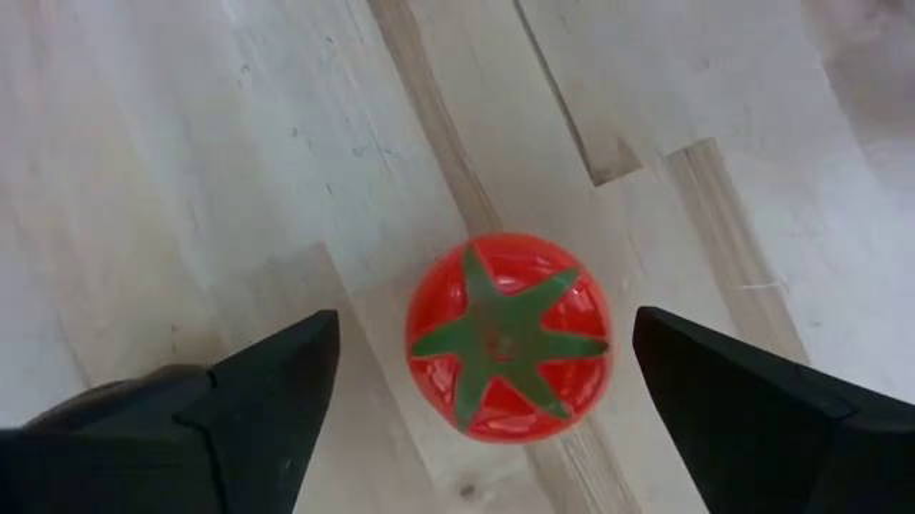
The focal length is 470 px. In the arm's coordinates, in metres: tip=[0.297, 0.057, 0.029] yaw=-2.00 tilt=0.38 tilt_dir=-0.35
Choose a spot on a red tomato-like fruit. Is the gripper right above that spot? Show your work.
Red tomato-like fruit: pixel (508, 336)
Spot straight below the gripper: (500, 334)
Offset right in the image ≈ 0.001 m
Offset up in the image ≈ 0.000 m
Image right, in the arm's axes = (cos(yaw), sin(yaw)) = (cos(-2.00), sin(-2.00)) = (-0.416, -0.909)
Image up, in the arm's axes = (-sin(yaw), cos(yaw)) = (0.909, -0.416)
Move = offset right × image right + offset up × image up = 0.001 × (-0.416, -0.909) + 0.000 × (0.909, -0.416) = (0.000, -0.001) m
Goal = tip + move = (0.297, 0.057) + (0.000, -0.001) = (0.297, 0.056) m
Distance to move = √(0.000² + (-0.001)²) = 0.001 m
Lined up (within 0.02 m)? 0.001 < 0.02, so yes
